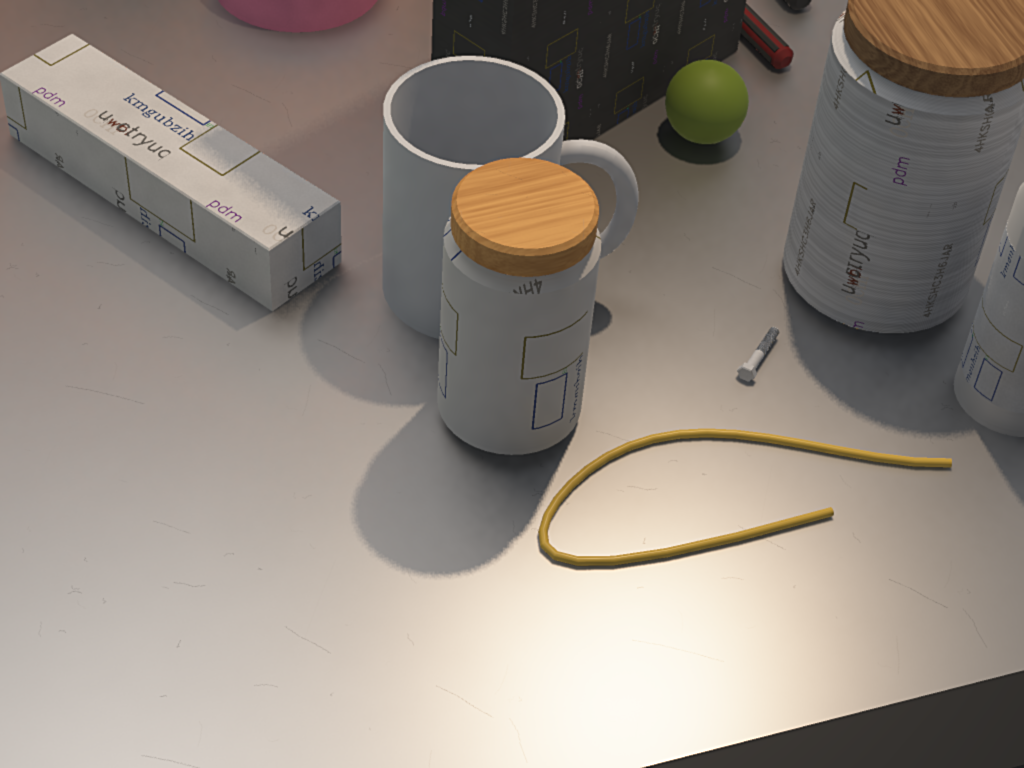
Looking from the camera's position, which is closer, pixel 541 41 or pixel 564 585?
pixel 564 585

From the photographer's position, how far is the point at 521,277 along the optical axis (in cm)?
70.9

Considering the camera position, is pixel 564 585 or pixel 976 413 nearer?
pixel 564 585

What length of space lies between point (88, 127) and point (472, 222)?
0.816 feet

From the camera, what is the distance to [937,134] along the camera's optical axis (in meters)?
0.758

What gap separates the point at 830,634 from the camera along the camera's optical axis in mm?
730

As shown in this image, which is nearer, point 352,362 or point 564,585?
point 564,585

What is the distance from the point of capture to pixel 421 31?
0.995 m

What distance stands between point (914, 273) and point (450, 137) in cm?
22.1

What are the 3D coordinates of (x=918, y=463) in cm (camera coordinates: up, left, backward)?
(-3.5, -17.8, -79.2)

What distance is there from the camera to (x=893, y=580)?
750mm

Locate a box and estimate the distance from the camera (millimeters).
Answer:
[174,170], 843 millimeters

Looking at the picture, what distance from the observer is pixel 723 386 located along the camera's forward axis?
0.822 meters

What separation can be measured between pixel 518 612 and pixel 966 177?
0.881 ft

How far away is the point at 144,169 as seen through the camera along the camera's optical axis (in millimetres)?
843

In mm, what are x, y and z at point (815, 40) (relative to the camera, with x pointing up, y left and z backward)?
(192, -169, -1010)

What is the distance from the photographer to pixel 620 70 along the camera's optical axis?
91.9 cm

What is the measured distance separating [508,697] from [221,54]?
0.431m
